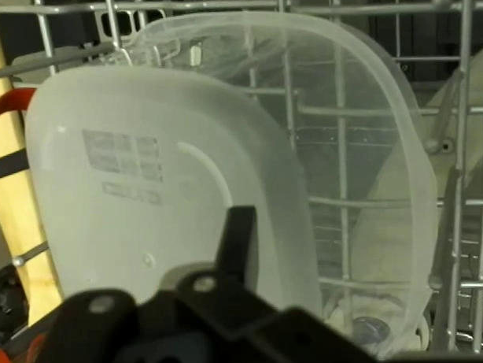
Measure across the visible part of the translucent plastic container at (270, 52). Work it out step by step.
True size ≈ 14.1 cm
Opposite edges: (213, 13), (428, 274)
Size in pixels = √((428 - 213)² + (274 - 13)²) = 338 px
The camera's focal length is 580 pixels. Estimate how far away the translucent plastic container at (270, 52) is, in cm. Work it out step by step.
Distance from the camera = focal length × true size / size in pixels = 580 × 14.1 / 338 = 24.2 cm
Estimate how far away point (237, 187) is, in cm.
18.2
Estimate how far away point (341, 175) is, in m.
0.227
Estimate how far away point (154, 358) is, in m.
0.112
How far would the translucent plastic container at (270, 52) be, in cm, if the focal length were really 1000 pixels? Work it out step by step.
Distance from the camera = focal length × true size / size in pixels = 1000 × 14.1 / 338 = 41.7 cm
